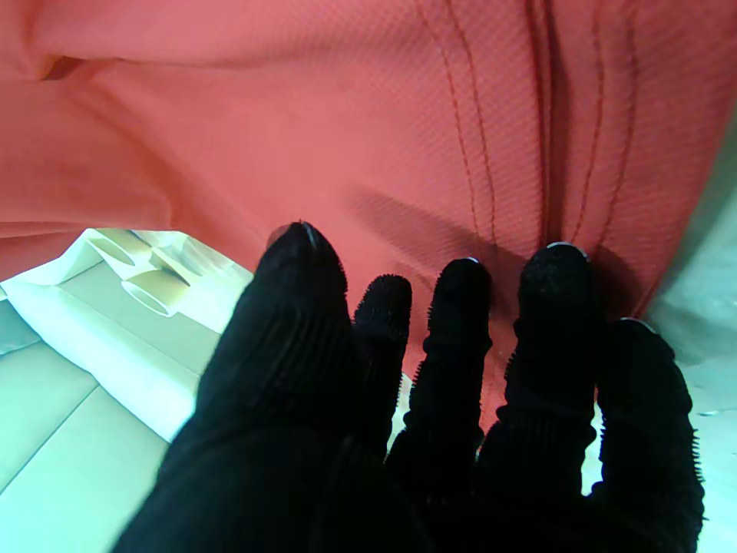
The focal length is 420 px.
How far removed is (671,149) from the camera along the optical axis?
7.3 cm

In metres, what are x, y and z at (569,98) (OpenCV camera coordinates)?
(0.039, -0.035, 0.080)

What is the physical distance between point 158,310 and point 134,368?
0.107 m

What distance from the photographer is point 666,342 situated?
0.106m

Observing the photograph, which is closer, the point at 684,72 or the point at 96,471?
the point at 684,72

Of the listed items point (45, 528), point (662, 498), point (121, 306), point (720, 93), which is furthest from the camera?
point (121, 306)

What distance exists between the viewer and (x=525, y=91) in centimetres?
8.2

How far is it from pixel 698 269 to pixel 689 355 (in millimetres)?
30

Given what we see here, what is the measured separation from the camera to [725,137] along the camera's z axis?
0.067m

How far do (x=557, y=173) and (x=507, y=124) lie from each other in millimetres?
16

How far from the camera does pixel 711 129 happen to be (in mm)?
67

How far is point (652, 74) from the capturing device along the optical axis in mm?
68

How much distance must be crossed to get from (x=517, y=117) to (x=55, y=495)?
0.624 meters

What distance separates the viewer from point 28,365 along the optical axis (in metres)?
0.614

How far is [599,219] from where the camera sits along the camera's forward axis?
0.302 feet

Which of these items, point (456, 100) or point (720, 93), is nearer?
point (720, 93)

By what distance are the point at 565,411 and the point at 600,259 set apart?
3.8cm

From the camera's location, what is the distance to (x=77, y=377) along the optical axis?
1.962 ft

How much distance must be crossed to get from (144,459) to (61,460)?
10.0 cm

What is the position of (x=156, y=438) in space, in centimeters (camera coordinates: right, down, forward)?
(-26.5, 20.3, 53.7)

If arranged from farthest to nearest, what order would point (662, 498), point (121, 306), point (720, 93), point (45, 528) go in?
point (121, 306) > point (45, 528) > point (662, 498) > point (720, 93)

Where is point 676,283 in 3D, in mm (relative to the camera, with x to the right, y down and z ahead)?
(71, 2, 92)
